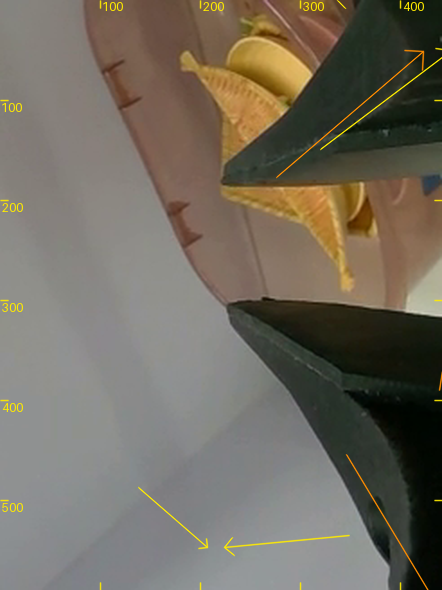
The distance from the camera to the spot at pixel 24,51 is 71.8cm.
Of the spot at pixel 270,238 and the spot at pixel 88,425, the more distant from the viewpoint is the spot at pixel 88,425.
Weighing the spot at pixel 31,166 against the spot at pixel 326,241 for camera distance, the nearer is the spot at pixel 326,241.
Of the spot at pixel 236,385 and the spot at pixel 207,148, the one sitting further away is the spot at pixel 236,385.
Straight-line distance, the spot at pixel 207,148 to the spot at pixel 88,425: 43.4cm.
